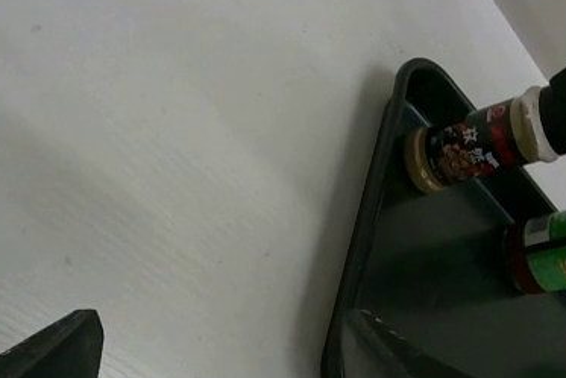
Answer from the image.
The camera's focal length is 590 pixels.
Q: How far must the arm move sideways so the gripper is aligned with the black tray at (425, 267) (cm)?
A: right by 11.4 centimeters
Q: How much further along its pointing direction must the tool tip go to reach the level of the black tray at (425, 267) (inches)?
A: approximately 5.2 inches
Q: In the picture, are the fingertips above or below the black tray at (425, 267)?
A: below
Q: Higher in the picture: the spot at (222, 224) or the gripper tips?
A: the spot at (222, 224)
